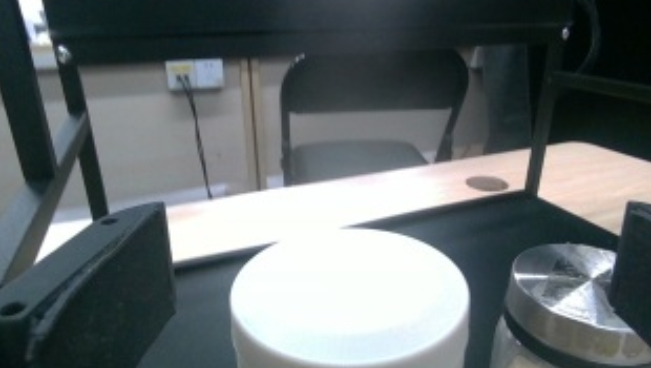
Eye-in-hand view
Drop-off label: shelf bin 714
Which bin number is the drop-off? The drop-off is shelf bin 714.
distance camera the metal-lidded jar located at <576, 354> It's about 0.166 m away.
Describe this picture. Between dark gripper fingers, a white round-topped container and a jar with a shiny metal lid stand on a black surface, with a wooden desk, a folding chair and a wall outlet behind them.
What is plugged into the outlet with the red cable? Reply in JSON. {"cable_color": "black", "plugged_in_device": "not visible", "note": "the cable at the outlet is black, not red"}
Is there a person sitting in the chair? No, it's empty.
